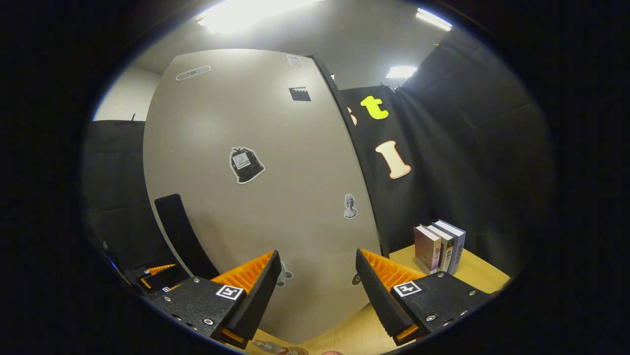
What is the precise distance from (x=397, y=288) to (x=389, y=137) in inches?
44.13

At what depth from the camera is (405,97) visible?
0.931m

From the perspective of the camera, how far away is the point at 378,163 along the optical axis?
3.133 ft

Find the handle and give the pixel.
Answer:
(176, 231)

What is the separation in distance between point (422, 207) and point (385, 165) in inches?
16.27

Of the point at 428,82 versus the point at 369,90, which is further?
the point at 369,90

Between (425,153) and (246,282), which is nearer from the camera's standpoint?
(246,282)

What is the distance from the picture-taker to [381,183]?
920 mm

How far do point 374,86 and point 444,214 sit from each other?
132.2 cm

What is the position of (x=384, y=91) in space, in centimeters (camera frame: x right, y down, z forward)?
(60.8, -90.2, 109.6)

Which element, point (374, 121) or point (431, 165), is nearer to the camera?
point (431, 165)

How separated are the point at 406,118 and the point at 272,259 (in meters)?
1.273

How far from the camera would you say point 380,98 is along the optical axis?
3.551 feet

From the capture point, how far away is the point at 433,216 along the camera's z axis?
82.8 cm

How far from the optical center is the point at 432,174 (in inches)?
32.41

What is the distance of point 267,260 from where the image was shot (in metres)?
0.120

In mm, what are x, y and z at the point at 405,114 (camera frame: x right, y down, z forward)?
(688, -582, 970)

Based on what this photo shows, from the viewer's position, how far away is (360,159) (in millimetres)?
320
